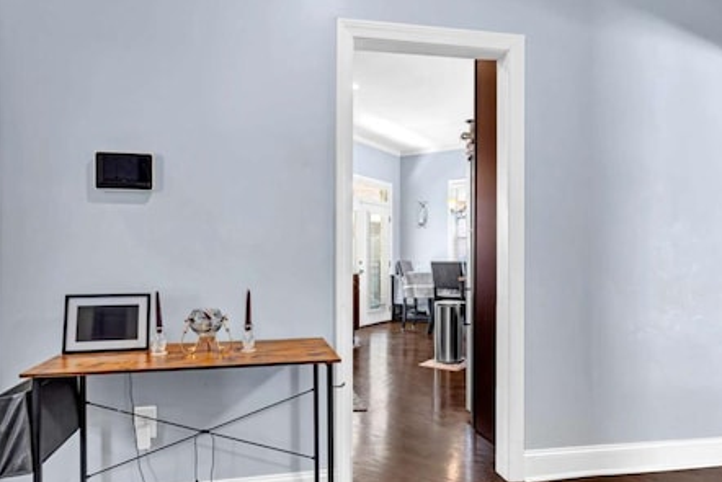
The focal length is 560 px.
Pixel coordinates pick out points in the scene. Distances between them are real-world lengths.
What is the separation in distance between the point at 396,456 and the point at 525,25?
2312mm

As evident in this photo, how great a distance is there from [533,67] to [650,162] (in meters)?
0.79

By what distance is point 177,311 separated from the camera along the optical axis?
235cm

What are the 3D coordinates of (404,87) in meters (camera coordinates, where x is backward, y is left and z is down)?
(-6.02, -0.45, -1.61)

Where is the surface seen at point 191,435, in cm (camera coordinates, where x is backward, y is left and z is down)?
(-233, 71, 82)

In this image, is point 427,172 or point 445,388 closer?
point 445,388

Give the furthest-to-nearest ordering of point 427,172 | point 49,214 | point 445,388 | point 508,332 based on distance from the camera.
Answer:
point 427,172, point 445,388, point 508,332, point 49,214

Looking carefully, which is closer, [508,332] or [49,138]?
[49,138]

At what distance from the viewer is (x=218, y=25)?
243cm

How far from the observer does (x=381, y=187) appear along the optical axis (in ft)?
30.3

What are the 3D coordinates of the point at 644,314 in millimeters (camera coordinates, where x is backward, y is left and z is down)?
(-2896, -1451, 380)

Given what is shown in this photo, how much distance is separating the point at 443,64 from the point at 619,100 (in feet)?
8.57

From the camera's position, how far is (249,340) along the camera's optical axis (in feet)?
7.18

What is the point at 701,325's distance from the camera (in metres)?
2.98

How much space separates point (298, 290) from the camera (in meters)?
2.47

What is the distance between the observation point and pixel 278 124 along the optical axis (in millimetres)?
2475

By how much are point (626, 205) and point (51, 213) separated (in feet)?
8.72

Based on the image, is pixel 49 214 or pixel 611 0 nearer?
pixel 49 214

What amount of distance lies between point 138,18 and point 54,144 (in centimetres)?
62

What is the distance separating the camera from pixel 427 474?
279cm

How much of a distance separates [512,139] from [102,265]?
1.93 metres

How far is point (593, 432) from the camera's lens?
280 centimetres

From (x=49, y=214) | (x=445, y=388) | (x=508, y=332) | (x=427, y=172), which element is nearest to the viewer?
(x=49, y=214)
